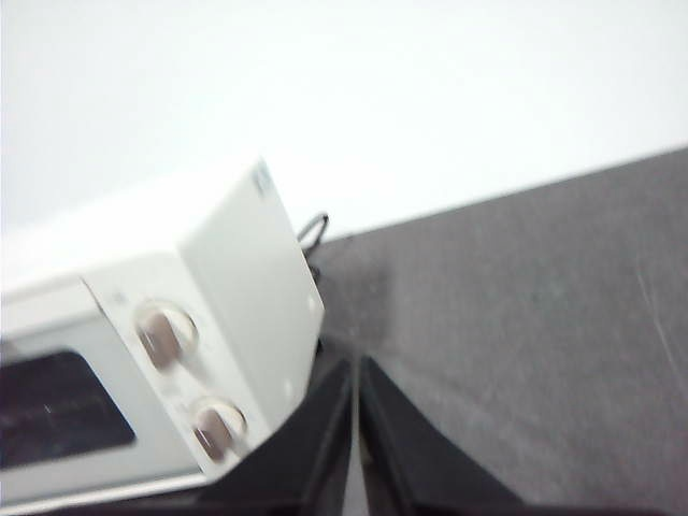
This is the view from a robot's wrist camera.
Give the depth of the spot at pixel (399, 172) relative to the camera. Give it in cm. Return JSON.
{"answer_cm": 71.5}
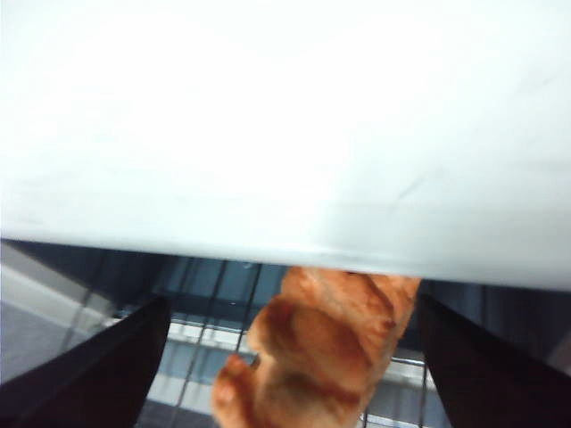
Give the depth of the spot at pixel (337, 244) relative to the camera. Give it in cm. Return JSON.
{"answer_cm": 8.3}
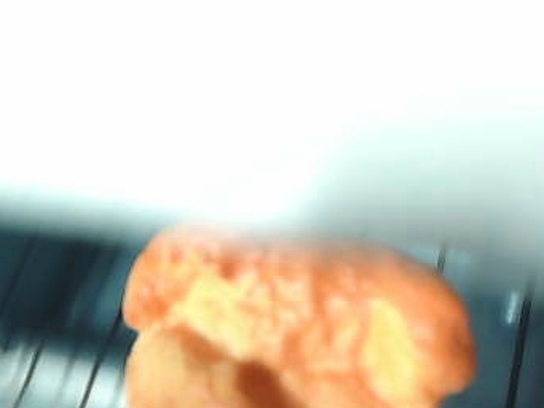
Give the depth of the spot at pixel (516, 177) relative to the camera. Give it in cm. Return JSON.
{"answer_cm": 13.3}
